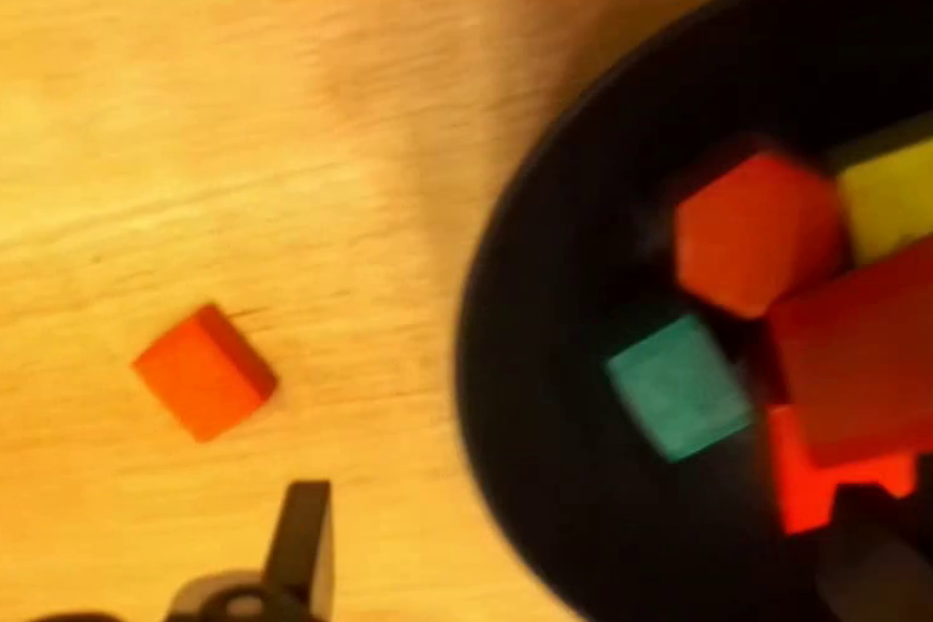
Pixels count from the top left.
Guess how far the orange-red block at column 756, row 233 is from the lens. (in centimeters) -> about 21.1 cm
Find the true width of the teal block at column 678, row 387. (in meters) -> about 0.027 m
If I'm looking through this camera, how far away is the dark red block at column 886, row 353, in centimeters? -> about 19.1 cm
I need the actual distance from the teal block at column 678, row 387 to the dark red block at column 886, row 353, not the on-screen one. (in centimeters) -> about 4.8 cm
